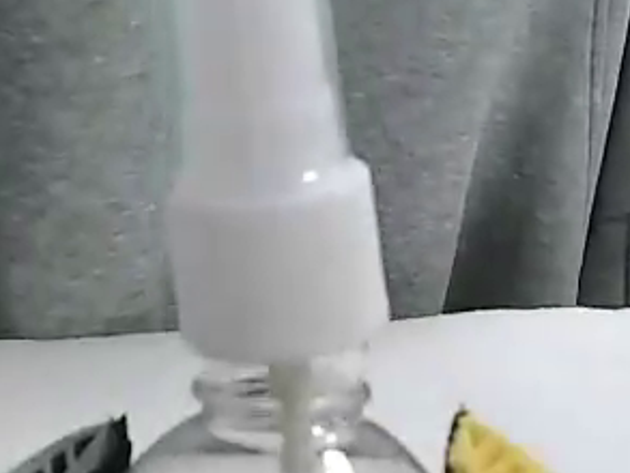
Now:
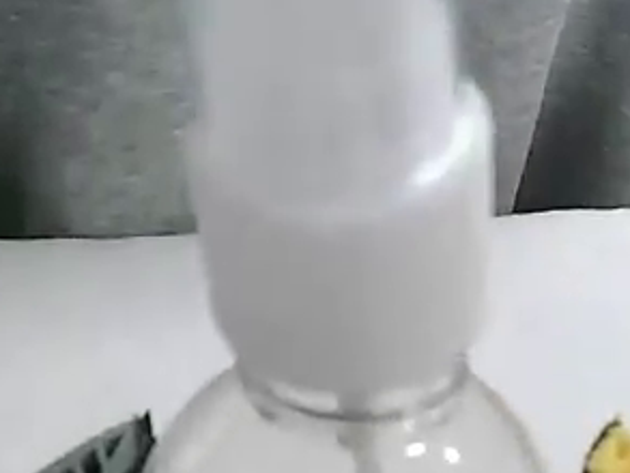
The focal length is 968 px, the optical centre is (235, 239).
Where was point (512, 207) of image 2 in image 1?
[442, 308]
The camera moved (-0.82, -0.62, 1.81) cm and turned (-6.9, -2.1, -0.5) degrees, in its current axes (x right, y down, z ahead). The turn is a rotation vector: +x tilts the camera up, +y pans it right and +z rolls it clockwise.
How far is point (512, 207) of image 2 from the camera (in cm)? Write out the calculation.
In image 1: (442, 308)
Lens distortion: small
With the camera's turn undone = (442, 308) rotated by (6.9, 2.1, 0.5) degrees = (479, 193)
Disparity in x = 479 - 512 = -33 px
Pixels from centre = 479 - 235 = 244 px
Depth = (focal length × move right - pixels from centre × move ahead) / disparity = (968 × (-0.82) - 244 × 1.81) / (-33) = (-793.76 - 441.64) / (-33) = -1235.4 / (-33) = 37.4 cm
